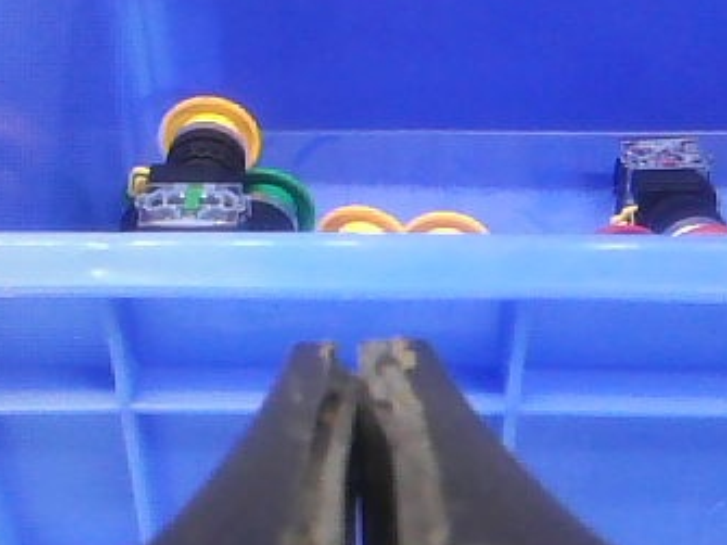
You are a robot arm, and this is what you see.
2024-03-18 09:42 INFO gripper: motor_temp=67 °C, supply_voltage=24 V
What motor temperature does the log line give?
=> 67 °C
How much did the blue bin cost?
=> I can't tell the price of the bin from a photo.
How far back from the lens is the blue crate near x=309, y=259? Spell it out.
=> one hundred seventy millimetres
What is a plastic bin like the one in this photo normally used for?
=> It is normally used for storing and carrying parts or other small items.
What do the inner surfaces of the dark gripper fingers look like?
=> They look rough and worn, with patchy grey and brownish marks.
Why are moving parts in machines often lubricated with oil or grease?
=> Lubrication reduces friction and wear between the parts as they move.
